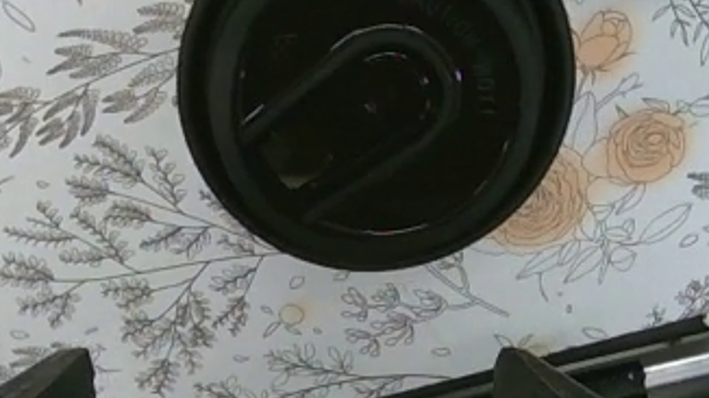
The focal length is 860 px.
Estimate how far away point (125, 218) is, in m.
0.311
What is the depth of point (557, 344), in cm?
32.3
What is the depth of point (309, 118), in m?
0.187
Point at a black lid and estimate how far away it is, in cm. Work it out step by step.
Position in the image: (377, 61)
Opposite edges: (179, 77), (573, 77)
Span in pixels = 573 - 179 = 394 px
True span ~ 8.8 cm
Distance = focal length * true span / span in pixels = 860 * 8.8 / 394 = 19.2 cm
